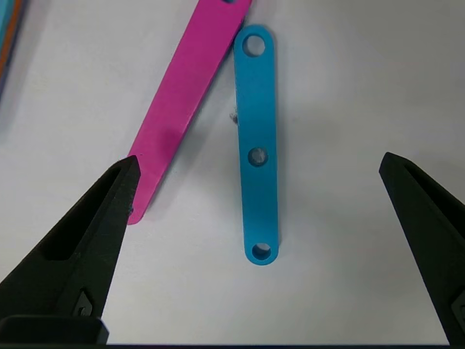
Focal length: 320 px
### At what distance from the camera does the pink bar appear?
Roughly 0.143 meters from the viewpoint.

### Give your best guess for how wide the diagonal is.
It measures about 0.018 meters.

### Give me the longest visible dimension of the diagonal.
around 0.115 meters

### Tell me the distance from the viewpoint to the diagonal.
I'd estimate 0.149 meters.

